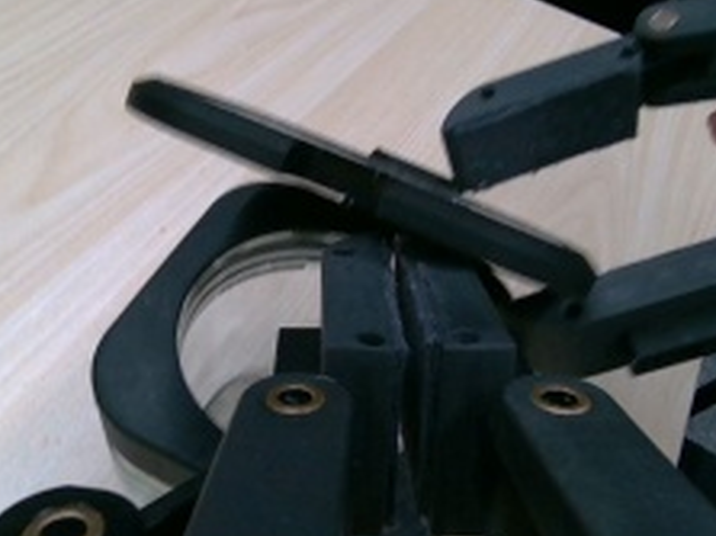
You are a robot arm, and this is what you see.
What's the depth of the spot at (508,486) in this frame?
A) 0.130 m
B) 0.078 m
B
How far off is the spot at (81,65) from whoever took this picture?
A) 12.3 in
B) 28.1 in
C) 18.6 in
A
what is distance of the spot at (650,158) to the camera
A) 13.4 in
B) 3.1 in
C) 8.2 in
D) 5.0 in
A
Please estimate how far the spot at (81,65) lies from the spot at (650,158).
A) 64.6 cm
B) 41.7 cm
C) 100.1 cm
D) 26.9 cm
D
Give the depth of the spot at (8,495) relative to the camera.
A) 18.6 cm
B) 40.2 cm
A
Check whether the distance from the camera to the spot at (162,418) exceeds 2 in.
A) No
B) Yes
B
